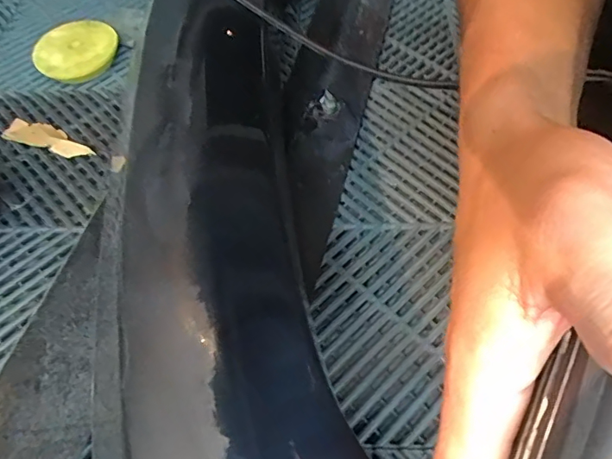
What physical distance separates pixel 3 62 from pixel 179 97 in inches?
14.75

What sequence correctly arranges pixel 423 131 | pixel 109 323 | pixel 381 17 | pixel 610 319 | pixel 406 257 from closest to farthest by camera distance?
pixel 610 319
pixel 109 323
pixel 406 257
pixel 423 131
pixel 381 17

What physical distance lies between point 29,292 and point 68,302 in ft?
0.304

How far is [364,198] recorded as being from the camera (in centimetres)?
50.8

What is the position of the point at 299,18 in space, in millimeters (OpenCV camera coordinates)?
(-8, -272, 640)

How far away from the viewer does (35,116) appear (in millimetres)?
591

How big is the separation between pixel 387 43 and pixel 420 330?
37.3 centimetres

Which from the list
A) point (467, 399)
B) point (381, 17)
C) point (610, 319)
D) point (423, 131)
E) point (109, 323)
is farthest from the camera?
point (381, 17)

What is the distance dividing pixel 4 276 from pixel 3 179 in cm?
12.0

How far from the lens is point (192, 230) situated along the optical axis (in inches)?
14.08

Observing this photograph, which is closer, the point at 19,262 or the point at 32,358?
the point at 32,358

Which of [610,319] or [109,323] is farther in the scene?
[109,323]

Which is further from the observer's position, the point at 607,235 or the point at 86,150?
the point at 86,150

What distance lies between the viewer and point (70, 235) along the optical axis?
499 millimetres

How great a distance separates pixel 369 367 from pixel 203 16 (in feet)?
1.138

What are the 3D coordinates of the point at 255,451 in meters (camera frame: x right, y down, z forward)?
(-0.030, 0.130, 0.290)

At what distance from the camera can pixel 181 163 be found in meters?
0.377

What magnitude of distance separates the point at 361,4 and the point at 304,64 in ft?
0.455

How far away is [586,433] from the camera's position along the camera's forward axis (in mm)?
125

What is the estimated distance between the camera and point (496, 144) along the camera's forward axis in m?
0.169

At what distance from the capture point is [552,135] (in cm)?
15.1

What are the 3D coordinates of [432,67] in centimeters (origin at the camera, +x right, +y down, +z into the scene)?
(15.2, -19.5, 59.9)

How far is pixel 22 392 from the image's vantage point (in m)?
0.364
